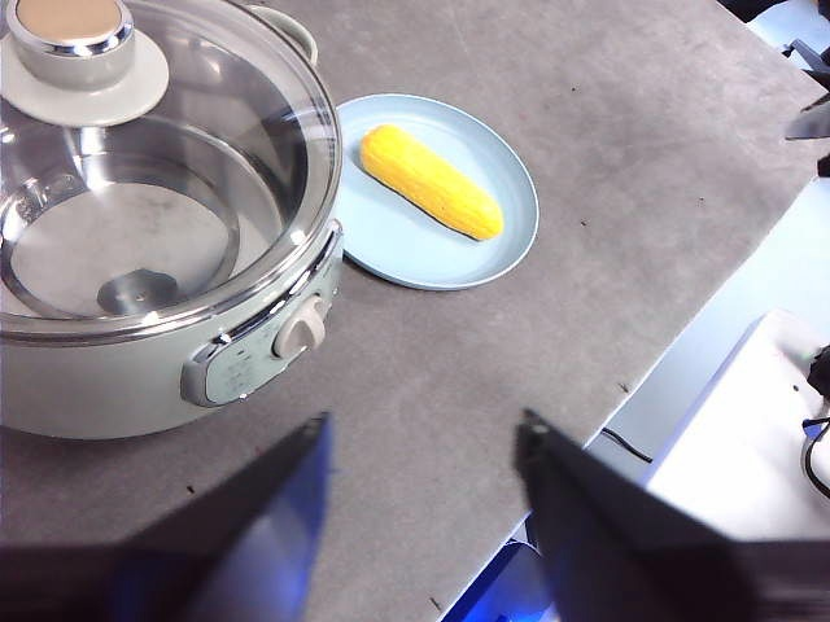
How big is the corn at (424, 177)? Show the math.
True span: about 13.1 cm
Endpoints: (365, 137), (500, 229)
Apparent span = sqrt((500 - 365)^2 + (229 - 137)^2) = 163 px
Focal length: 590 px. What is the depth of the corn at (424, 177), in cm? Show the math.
Depth = focal length * true span / apparent span = 590 * 13.1 / 163 = 47.4 cm
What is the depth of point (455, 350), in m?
0.44
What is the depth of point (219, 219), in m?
0.40
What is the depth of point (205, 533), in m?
0.08
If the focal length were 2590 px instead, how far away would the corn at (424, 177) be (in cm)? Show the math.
Depth = focal length * true span / apparent span = 2590 * 13.1 / 163 = 208.2 cm
